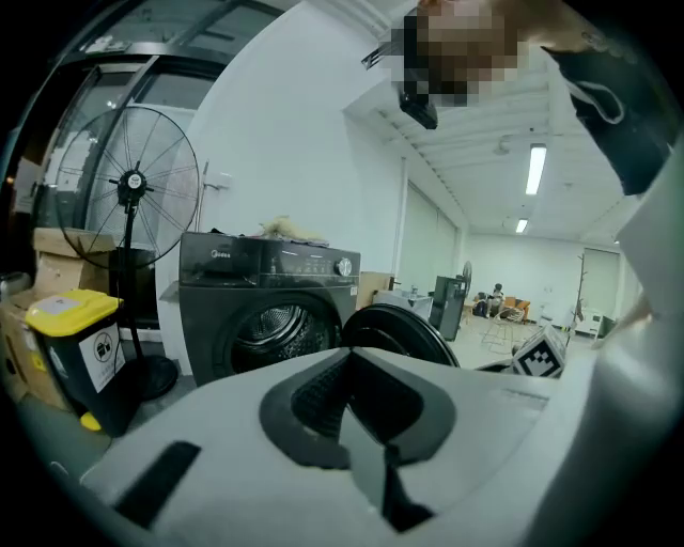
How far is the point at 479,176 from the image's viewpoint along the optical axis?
2.066m

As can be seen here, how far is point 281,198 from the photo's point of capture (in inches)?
42.55

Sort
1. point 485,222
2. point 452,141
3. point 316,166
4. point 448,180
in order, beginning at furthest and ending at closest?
point 485,222 → point 448,180 → point 452,141 → point 316,166

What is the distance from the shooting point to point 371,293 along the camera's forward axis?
1793 millimetres

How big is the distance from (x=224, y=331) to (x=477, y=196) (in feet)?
14.146

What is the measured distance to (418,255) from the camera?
279.4 cm

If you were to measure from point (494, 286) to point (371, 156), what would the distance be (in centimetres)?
543.0

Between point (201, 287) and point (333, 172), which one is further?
point (333, 172)

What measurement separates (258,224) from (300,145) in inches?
28.94

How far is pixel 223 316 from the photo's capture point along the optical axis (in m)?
0.349

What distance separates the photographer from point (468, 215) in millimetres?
3764

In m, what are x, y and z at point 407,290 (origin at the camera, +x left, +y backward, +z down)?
(-1.102, -2.704, 0.326)

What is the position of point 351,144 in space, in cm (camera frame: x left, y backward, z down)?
(-6.3, -136.8, -127.1)

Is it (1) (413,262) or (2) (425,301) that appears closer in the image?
(2) (425,301)

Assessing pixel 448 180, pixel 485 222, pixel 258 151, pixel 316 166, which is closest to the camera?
pixel 258 151

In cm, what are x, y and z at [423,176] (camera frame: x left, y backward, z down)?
(-130.3, -228.3, -156.7)

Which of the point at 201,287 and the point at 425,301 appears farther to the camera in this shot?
the point at 425,301

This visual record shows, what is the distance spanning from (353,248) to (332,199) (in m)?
0.510

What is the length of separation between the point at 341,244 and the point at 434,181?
2.367 m

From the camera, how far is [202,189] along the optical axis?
72.3 centimetres

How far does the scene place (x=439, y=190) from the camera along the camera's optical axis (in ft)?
8.828

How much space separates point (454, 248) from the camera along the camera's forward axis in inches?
172.71

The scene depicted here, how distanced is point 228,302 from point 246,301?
0.153ft
